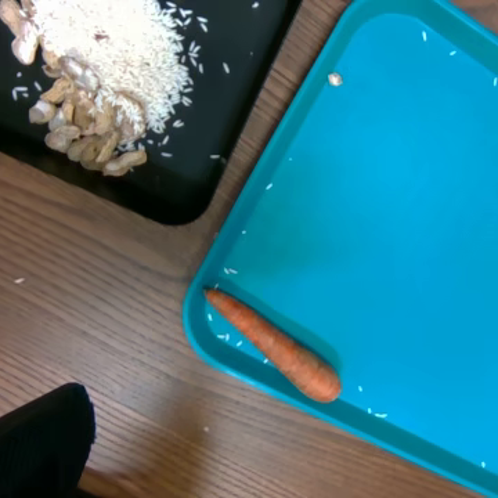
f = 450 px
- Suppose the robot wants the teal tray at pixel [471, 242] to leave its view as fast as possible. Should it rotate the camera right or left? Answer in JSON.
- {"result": "left"}
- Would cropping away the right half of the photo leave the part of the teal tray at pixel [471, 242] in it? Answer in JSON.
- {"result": "no"}
